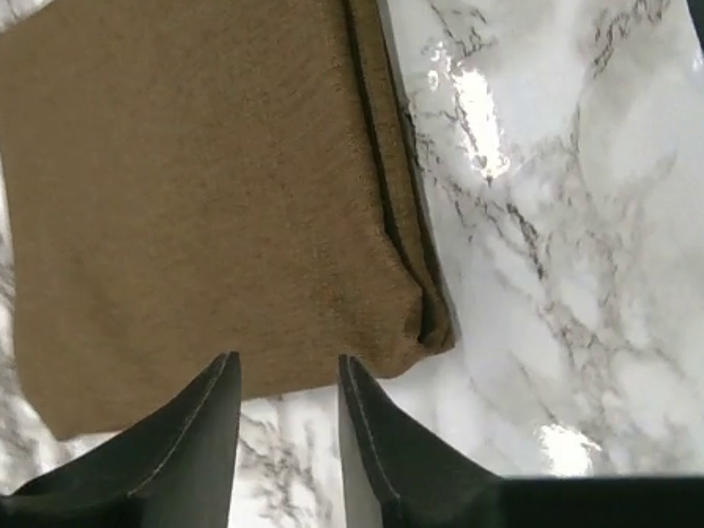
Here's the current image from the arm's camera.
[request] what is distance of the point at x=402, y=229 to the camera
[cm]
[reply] It's about 24.0 cm away.
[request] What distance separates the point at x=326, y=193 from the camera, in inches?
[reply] Looks like 10.2 in.
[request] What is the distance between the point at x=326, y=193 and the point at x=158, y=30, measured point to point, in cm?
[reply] About 13.1 cm, straight-line.
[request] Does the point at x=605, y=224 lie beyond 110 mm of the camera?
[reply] Yes
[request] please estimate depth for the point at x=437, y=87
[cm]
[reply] The point at x=437, y=87 sits about 24.9 cm away.
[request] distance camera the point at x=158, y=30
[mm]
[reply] It's 306 mm away.
